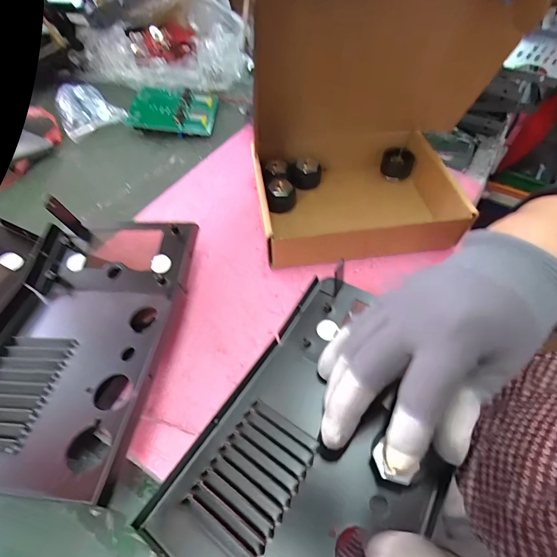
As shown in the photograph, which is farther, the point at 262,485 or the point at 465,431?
the point at 262,485

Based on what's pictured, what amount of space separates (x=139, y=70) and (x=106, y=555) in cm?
58.2

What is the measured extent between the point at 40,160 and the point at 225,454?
1.298ft

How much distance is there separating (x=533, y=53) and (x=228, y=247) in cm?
42.0

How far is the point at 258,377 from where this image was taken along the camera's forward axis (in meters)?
0.22

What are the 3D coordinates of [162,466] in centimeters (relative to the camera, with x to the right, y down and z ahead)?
(-6.9, 11.2, 19.0)

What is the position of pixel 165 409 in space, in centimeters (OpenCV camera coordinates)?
(-7.4, 8.6, 21.0)

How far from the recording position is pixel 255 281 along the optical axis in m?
0.27

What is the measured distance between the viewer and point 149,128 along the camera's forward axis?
403mm

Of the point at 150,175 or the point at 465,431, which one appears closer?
the point at 465,431

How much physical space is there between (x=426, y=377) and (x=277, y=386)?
100mm

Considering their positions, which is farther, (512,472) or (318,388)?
(512,472)

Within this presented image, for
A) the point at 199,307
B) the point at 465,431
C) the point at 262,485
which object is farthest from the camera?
the point at 199,307

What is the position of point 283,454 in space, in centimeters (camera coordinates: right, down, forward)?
(0.3, 10.6, 19.2)

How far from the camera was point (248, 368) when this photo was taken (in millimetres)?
226

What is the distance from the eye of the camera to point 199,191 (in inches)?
13.23

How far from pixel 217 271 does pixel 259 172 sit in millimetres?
97

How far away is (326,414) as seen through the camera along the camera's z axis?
17.7 centimetres

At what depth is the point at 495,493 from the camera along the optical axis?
287 millimetres

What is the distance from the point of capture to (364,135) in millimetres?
341

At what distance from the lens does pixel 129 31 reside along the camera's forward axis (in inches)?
20.49

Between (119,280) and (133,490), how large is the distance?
5.68 inches

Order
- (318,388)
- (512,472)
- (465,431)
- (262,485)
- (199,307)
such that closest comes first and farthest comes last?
(465,431) → (262,485) → (318,388) → (199,307) → (512,472)
